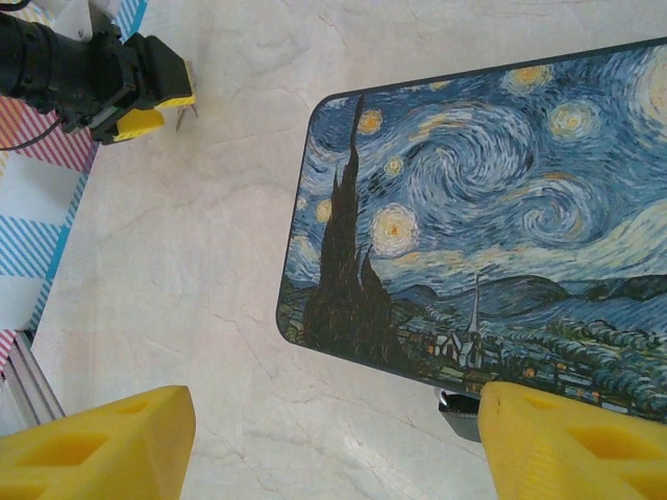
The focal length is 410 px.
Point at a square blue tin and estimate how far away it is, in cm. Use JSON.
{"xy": [490, 229], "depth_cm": 15.3}
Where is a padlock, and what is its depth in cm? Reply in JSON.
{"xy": [459, 409], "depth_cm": 19.5}
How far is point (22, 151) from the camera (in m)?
0.539
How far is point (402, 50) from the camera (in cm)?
28.0
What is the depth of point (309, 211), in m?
0.207
